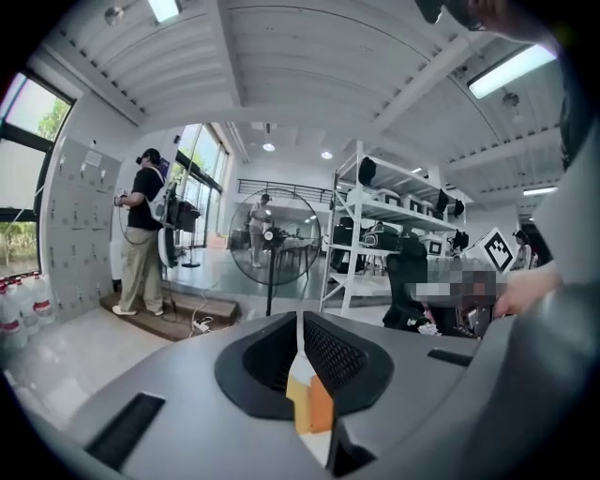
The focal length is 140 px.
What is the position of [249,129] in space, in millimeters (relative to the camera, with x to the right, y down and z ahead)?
(-2250, -4942, 5133)

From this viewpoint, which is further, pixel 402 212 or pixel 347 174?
pixel 347 174

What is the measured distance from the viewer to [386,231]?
4.145 feet

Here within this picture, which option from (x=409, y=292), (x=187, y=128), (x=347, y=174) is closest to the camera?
(x=409, y=292)

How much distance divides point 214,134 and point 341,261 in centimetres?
644.1

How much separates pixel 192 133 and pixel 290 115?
3746 mm

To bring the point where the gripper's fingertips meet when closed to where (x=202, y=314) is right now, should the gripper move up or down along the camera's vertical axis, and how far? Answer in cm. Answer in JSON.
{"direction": "down", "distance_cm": 73.9}

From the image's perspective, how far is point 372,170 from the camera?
3.542 ft

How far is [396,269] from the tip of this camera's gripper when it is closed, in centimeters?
127.6

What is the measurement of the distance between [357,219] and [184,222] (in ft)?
11.828

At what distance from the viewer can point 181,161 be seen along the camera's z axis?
2.935 metres

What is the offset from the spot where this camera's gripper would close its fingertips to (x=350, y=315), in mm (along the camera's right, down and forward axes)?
(611, 879, 1491)

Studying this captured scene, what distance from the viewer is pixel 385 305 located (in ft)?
6.156

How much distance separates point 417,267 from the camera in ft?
3.561

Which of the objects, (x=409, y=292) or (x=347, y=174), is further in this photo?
(x=347, y=174)

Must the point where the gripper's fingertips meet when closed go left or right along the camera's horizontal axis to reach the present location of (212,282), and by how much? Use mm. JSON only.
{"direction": "left", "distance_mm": 1312}

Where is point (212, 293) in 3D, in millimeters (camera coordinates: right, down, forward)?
(-1136, 682, 1592)

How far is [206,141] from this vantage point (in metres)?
3.953

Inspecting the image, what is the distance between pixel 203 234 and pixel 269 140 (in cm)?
532.8

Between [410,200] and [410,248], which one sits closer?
[410,248]

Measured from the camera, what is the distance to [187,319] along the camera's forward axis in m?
1.156

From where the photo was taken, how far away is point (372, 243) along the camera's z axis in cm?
132.4

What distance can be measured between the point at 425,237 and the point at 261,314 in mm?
2303

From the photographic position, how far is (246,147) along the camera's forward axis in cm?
631.4

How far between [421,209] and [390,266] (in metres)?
0.974

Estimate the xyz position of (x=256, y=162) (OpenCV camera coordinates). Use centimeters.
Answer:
(-242.8, -431.5, 701.7)

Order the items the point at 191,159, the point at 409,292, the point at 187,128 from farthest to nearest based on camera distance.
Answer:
the point at 191,159
the point at 187,128
the point at 409,292
